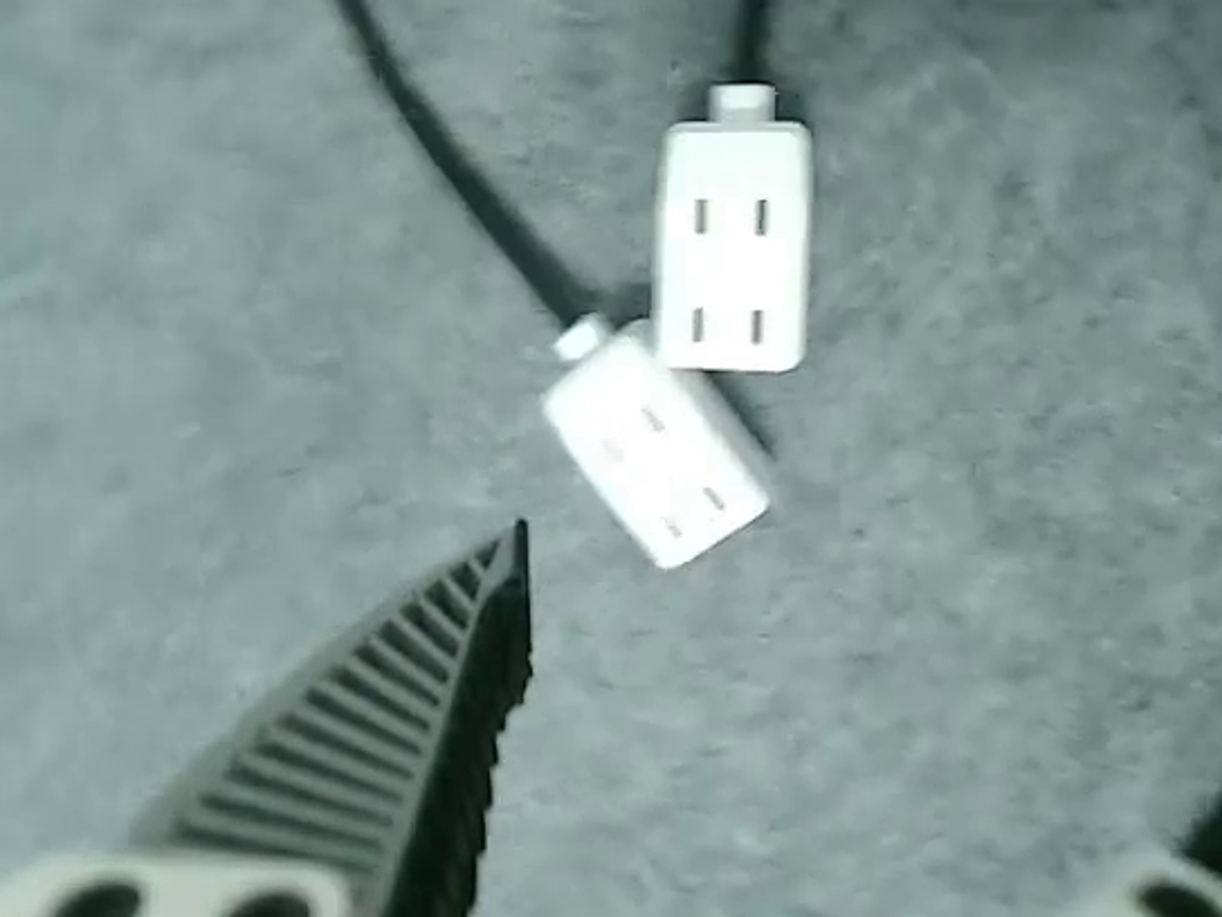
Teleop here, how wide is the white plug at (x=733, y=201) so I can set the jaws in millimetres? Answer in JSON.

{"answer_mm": 29}

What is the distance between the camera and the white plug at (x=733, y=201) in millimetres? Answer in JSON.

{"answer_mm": 199}

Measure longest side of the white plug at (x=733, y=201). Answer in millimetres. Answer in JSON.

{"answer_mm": 58}

